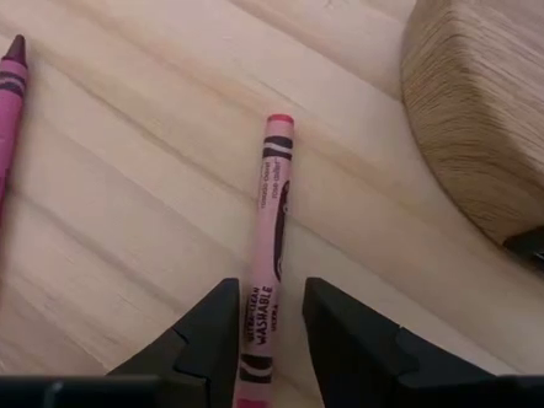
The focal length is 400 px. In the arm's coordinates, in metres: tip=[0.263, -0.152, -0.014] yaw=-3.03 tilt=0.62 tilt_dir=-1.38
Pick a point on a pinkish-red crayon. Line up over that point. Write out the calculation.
Pinkish-red crayon: pixel (264, 234)
Going straight down, the gripper lands at: (278, 291)
Gap right in the image ~ -0.004 m
Gap up in the image ~ 0.015 m
Image right, in the arm's axes = (cos(yaw), sin(yaw)) = (cos(-3.03), sin(-3.03)) = (-0.994, -0.111)
Image up, in the arm's axes = (-sin(yaw), cos(yaw)) = (0.111, -0.994)
Move = gap right * image right + gap up * image up = -0.004 * (-0.994, -0.111) + 0.015 * (0.111, -0.994) = (0.006, -0.014) m
Goal = tip + move = (0.263, -0.152) + (0.006, -0.014) = (0.269, -0.166) m
Distance to move = sqrt(0.006**2 + (-0.014)**2) = 0.015 m
Lined up already (within 0.02 m)? 0.015 < 0.02, so yes
